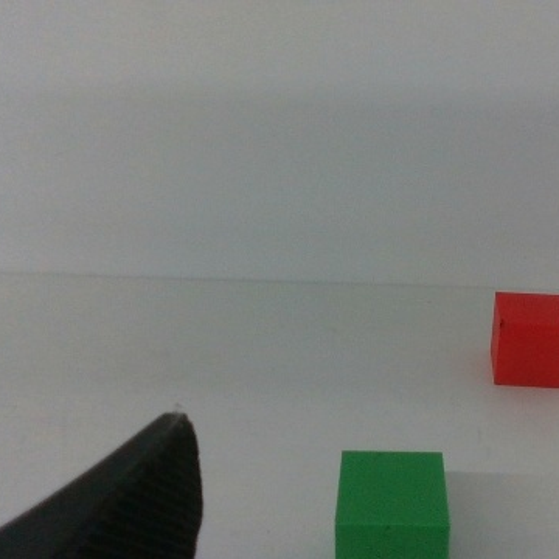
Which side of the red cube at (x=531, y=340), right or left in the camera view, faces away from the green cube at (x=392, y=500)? right
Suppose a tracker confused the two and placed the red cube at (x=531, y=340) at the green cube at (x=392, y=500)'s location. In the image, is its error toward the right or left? left
